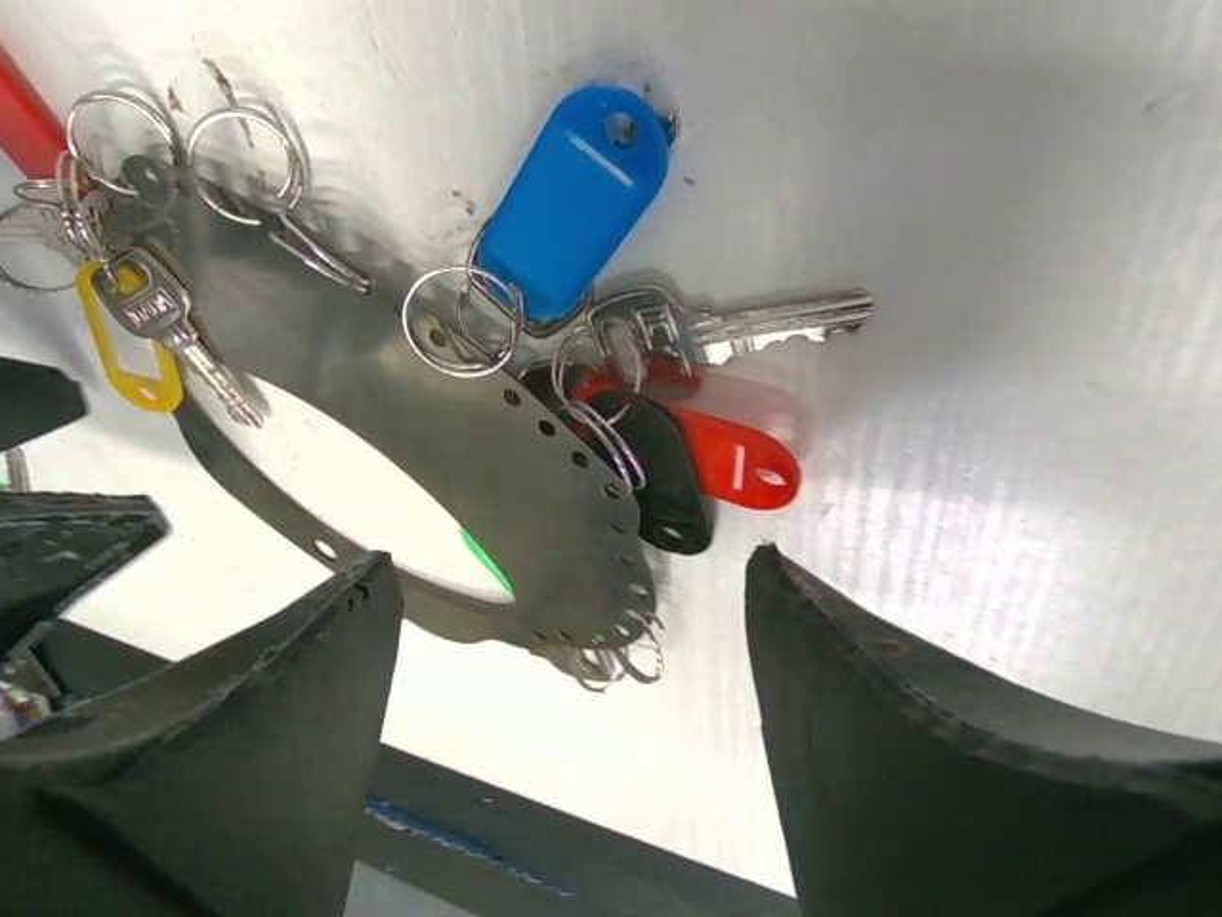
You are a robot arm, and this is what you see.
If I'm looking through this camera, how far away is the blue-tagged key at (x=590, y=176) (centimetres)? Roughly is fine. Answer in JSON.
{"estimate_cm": 13}
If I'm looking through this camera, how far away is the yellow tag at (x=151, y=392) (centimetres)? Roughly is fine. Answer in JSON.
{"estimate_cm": 23}
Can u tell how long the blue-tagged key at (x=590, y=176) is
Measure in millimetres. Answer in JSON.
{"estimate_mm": 39}
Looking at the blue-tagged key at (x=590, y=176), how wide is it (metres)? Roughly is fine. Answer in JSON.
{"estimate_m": 0.02}
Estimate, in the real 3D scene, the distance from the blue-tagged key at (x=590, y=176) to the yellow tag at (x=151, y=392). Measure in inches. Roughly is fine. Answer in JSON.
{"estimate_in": 6}
